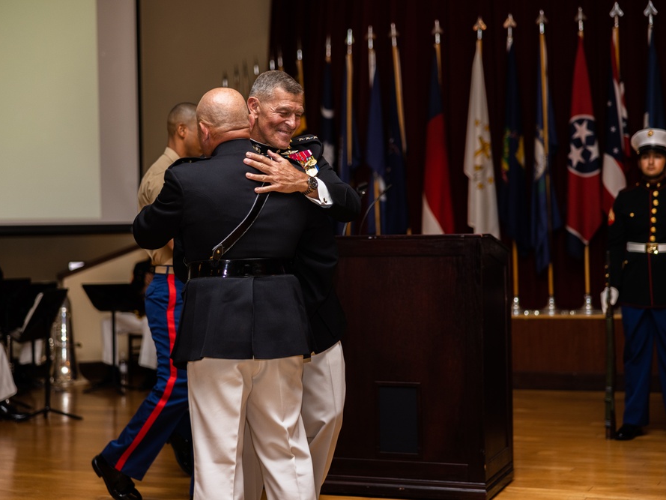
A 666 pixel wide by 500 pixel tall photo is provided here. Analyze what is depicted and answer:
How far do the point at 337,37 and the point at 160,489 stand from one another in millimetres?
5097

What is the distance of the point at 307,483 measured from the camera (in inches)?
94.3

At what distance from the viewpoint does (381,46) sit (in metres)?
7.80

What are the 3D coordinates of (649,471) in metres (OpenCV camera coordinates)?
(1.37, 0.96, 3.98)

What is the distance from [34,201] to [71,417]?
1935 mm

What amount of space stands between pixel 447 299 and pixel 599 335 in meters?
3.48

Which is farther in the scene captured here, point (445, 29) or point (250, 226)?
point (445, 29)

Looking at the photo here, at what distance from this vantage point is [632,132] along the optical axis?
688cm

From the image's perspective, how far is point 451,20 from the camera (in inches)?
294

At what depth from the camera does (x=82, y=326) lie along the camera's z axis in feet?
25.8

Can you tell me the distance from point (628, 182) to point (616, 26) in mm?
1147

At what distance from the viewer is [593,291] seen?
23.1 ft

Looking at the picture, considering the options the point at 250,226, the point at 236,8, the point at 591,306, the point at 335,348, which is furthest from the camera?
the point at 236,8

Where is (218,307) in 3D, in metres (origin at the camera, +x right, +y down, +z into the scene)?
(-0.29, 0.15, 2.33)

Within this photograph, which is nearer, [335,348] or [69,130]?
[335,348]

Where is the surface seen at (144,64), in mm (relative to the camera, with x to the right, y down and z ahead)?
(-1823, -1794, 8879)

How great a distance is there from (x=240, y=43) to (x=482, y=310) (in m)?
5.94

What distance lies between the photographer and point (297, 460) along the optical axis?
2.41 meters

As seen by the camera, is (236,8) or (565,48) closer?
(565,48)

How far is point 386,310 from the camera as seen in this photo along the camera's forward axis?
3533 millimetres

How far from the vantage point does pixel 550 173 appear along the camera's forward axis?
7.02 m

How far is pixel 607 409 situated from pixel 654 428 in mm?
515

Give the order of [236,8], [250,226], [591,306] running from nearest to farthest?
[250,226]
[591,306]
[236,8]
